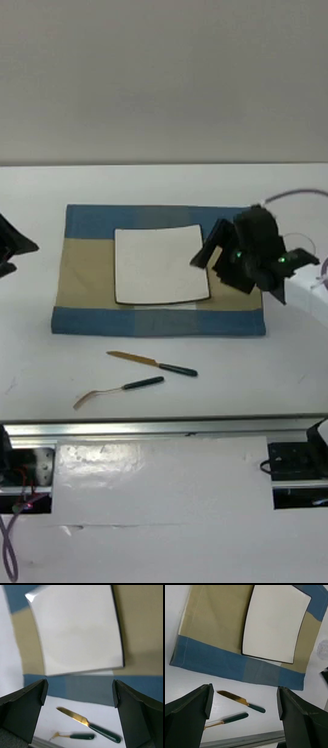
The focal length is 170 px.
How far are the pincers' tips from the placemat at (212, 608)?
=> 10.1 inches.
